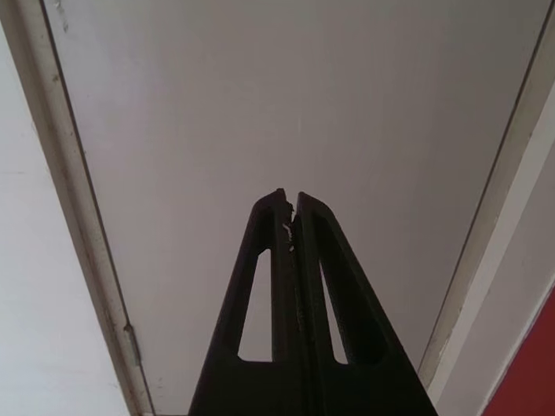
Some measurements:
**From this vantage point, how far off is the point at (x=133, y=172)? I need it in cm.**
62.7 centimetres, roughly.

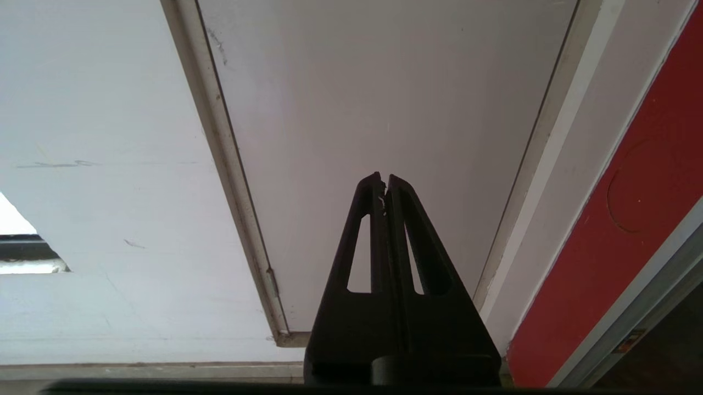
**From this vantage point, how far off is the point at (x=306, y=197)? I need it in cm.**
69.1 centimetres, roughly.

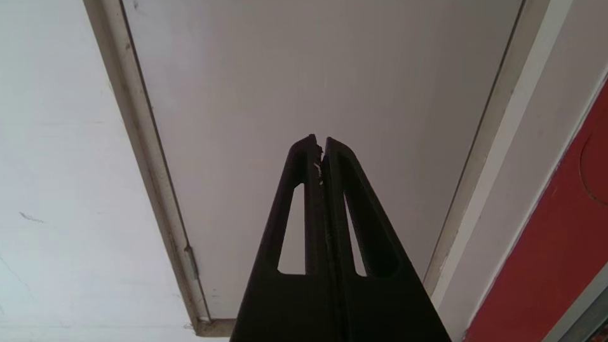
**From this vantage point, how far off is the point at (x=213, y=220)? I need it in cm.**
77.4 centimetres, roughly.

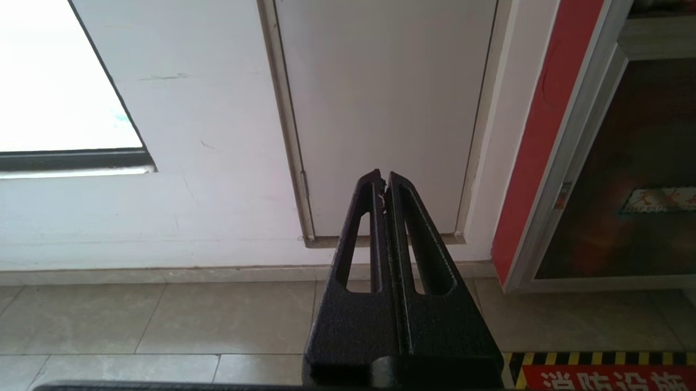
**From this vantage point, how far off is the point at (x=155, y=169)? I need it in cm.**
110.4 centimetres, roughly.

